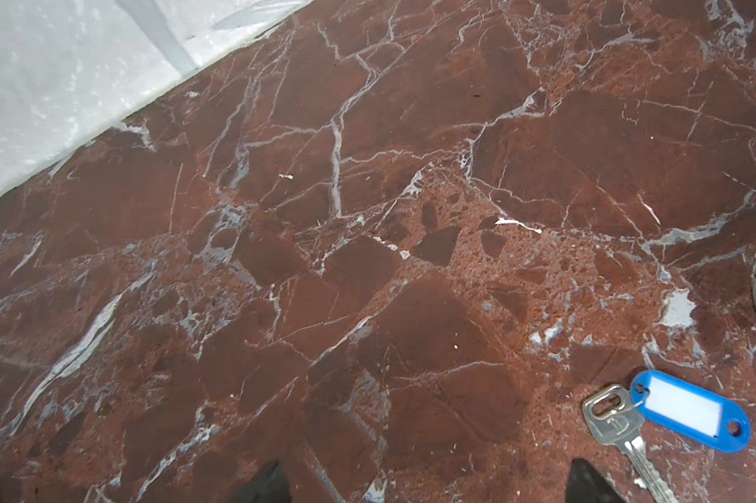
**Trimming one side off the image so that the blue-tagged key at (701, 415) is cut out, which side goes, the right or left?**
Right.

**Scanning the photo from its right edge to its left, does the centre come after or before the silver key at (617, 425)?**
After.

